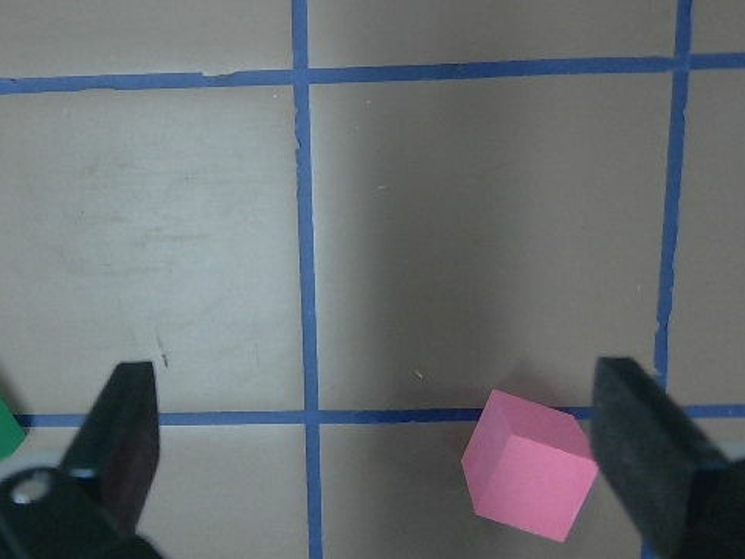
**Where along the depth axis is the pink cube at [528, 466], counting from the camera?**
17.5 inches.

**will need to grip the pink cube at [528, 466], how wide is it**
3.3 inches.

